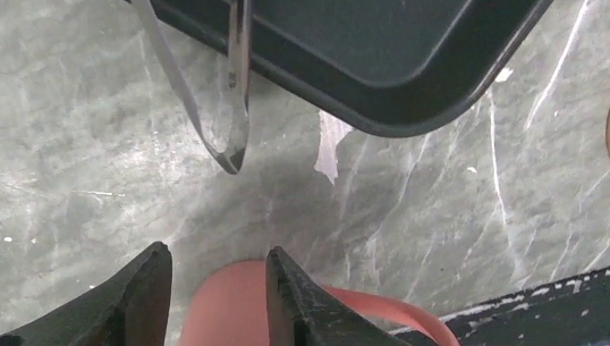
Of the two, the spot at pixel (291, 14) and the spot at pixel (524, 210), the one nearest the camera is the spot at pixel (291, 14).
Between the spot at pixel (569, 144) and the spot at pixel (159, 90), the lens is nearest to the spot at pixel (159, 90).
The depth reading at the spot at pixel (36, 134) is 19 cm.
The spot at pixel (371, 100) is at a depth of 21 cm.
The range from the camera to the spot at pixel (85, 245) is 21 cm.
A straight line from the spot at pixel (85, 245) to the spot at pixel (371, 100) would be 14 cm long.
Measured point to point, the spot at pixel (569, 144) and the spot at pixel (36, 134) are 25 cm apart.
